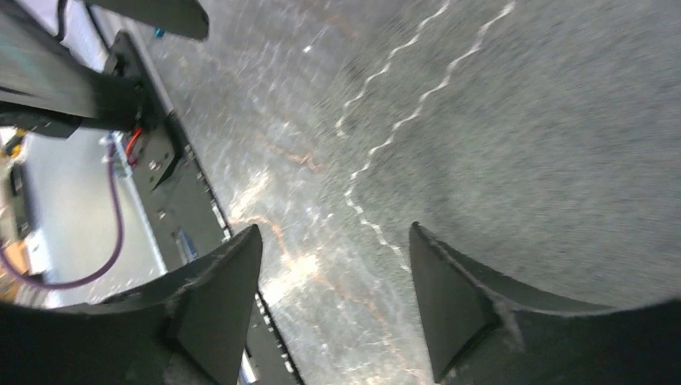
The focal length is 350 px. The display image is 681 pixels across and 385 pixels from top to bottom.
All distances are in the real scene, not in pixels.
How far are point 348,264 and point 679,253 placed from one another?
168 millimetres

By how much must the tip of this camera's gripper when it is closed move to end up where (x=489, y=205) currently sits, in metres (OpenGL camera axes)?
(0.082, 0.010, -0.036)

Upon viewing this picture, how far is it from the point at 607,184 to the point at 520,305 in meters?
0.128

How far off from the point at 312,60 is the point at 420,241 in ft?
0.587

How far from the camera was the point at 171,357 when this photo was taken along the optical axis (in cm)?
6.8

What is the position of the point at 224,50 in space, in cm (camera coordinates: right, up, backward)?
(-10.4, 13.1, -31.4)

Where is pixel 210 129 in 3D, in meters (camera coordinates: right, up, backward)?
(-0.123, 0.061, -0.331)

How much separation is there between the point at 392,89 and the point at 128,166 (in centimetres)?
35.4

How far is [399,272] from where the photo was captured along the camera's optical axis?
218mm

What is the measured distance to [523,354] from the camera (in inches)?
2.27

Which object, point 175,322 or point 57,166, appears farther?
point 57,166

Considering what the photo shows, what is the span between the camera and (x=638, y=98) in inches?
5.85

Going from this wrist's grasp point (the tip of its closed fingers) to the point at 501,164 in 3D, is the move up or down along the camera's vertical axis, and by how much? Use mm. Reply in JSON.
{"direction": "up", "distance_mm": 32}

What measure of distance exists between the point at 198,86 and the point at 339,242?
0.716 feet

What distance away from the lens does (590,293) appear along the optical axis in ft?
0.527

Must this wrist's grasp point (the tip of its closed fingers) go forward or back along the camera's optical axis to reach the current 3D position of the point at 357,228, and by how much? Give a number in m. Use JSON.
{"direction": "forward", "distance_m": 0.086}

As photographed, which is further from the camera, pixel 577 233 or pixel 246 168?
pixel 246 168

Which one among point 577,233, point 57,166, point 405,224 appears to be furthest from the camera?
point 57,166

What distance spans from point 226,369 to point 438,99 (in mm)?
171

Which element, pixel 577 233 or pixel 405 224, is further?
pixel 405 224

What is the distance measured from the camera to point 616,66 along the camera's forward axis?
15.3 centimetres

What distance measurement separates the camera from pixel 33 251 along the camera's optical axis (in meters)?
0.673

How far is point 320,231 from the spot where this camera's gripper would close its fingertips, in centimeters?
10.7

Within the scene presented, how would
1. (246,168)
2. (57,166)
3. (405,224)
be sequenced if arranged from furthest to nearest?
(57,166), (246,168), (405,224)

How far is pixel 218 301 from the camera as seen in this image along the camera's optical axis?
0.306 feet

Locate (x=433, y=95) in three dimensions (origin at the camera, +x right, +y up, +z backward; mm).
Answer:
(55, 57, -202)

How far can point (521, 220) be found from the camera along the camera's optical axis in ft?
0.579
